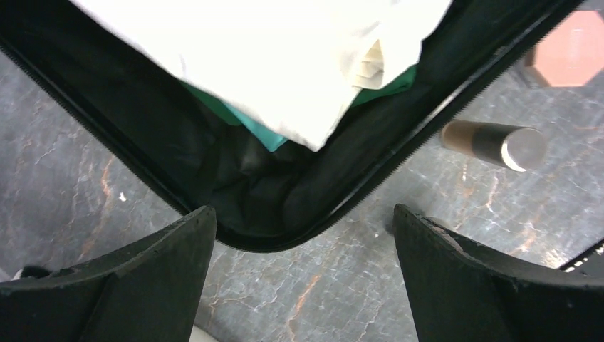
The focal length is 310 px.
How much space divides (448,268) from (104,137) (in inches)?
8.95

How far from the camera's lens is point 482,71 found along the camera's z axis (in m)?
0.196

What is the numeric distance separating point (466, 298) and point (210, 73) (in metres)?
0.210

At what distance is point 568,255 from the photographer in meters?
0.333

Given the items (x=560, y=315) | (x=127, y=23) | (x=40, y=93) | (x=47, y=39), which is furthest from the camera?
(x=40, y=93)

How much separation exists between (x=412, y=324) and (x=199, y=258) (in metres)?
0.322

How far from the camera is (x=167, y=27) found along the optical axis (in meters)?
0.211

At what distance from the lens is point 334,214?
22.1 centimetres

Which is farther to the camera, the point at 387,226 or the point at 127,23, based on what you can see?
the point at 387,226

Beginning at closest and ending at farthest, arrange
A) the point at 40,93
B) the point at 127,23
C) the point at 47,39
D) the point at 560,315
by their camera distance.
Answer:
the point at 560,315, the point at 127,23, the point at 47,39, the point at 40,93

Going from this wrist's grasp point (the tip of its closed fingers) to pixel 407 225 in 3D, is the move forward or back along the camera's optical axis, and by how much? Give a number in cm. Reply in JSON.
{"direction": "back", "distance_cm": 2.4}

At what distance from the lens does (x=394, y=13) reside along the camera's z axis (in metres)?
0.205

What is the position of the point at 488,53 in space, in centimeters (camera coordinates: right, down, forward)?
(12.0, -7.8, 20.1)

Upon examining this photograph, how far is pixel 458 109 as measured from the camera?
0.200 m

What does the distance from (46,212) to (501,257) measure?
1.475ft

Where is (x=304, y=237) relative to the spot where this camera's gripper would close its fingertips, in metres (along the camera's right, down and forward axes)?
(0.000, 0.029, 0.074)

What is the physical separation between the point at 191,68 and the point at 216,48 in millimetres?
23

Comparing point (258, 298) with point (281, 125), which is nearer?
point (281, 125)

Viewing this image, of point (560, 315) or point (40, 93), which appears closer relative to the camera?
point (560, 315)

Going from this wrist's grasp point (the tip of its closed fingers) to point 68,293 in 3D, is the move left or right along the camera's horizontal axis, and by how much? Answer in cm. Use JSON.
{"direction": "left", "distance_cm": 4.4}

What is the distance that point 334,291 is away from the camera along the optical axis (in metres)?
0.356

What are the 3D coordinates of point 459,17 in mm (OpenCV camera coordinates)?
(112, -113, 223)

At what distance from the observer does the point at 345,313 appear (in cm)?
36.1

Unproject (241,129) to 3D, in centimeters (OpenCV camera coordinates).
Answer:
(-6.5, -4.2, 30.6)

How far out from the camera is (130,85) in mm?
262

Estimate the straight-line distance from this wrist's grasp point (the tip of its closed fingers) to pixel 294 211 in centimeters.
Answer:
10.3

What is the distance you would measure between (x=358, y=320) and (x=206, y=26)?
34.2 centimetres
